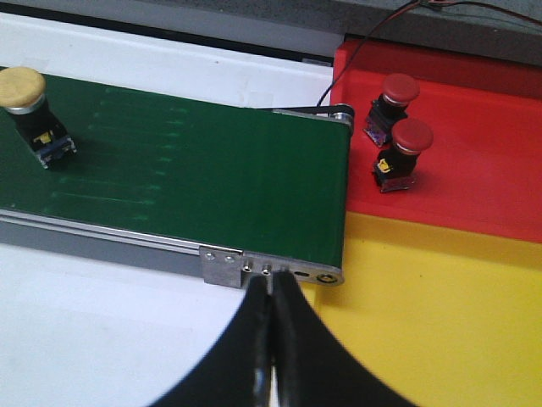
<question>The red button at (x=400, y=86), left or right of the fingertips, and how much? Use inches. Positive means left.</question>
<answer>-5.0</answer>
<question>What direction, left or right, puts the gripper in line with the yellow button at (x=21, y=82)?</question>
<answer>left</answer>
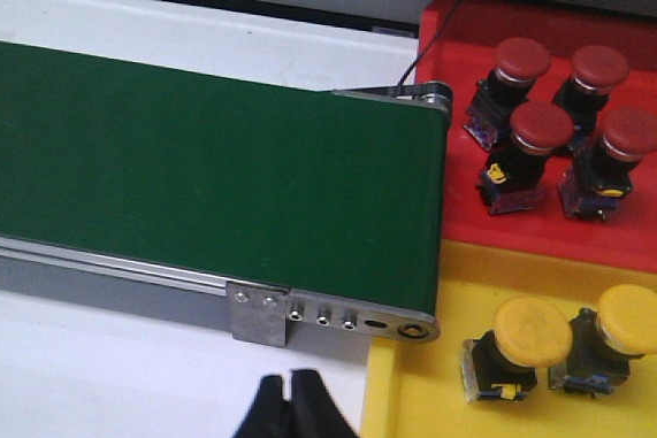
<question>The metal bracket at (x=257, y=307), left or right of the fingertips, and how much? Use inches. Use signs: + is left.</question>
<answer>0.8</answer>
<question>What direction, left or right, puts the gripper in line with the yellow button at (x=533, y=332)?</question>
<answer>right</answer>
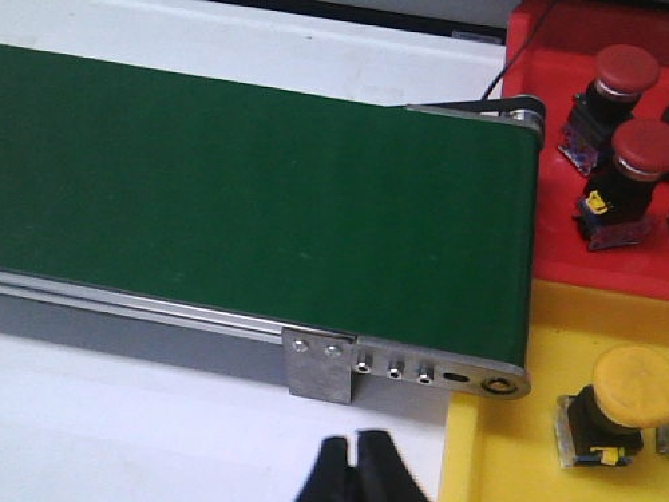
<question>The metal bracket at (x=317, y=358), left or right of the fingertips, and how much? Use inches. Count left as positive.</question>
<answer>0.8</answer>
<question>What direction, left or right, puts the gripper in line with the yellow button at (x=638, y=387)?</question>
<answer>right</answer>
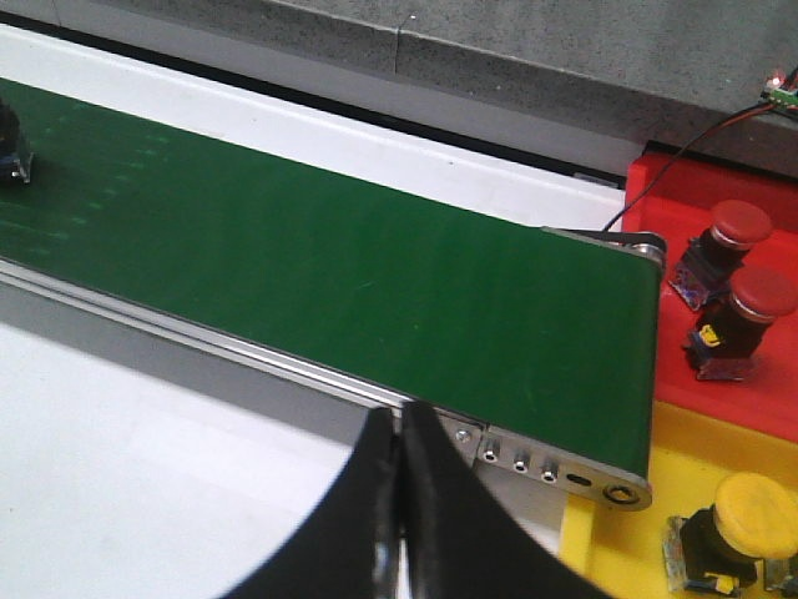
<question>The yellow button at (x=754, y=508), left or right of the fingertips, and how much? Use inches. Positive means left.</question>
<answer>-6.0</answer>
